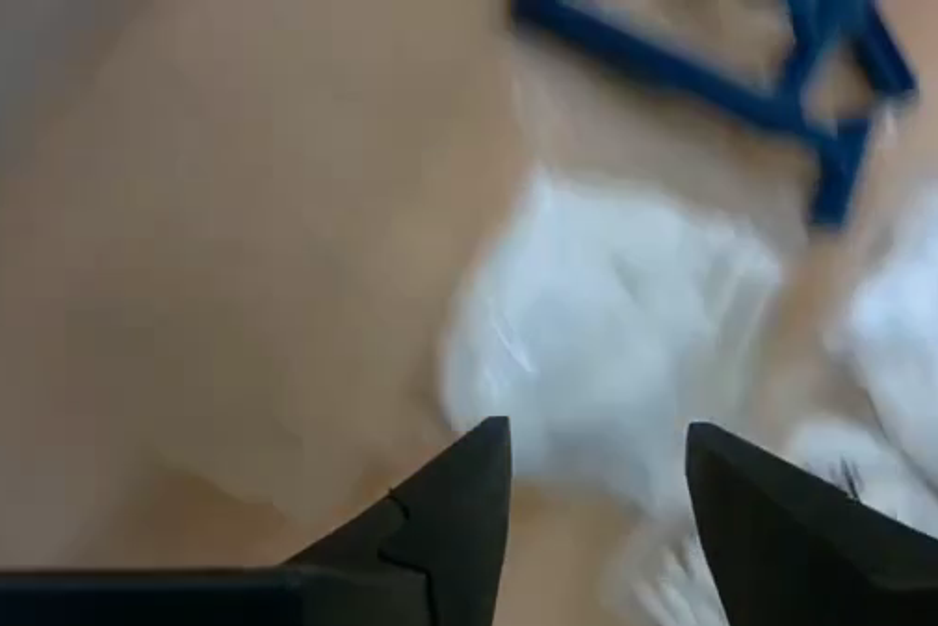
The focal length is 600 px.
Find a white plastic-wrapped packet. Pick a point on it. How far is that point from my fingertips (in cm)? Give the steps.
Where the fingertips would meet: pixel (601, 445), depth ≈ 11.0 cm
White plastic-wrapped packet: pixel (612, 307), depth ≈ 15.3 cm
Forward = object depth − fingertip depth = 15.3 − 11.0 = 4.3 cm
Right of the fingertips ≈ 0.7 cm
Down from the fingertips ≈ -2.7 cm
Straight-line distance = √(forward² + right² + down²) = √(4.3² + 0.7² + (-2.7)²) = 5.1 cm
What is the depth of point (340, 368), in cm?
13.9
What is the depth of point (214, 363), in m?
0.131
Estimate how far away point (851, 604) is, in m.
0.058
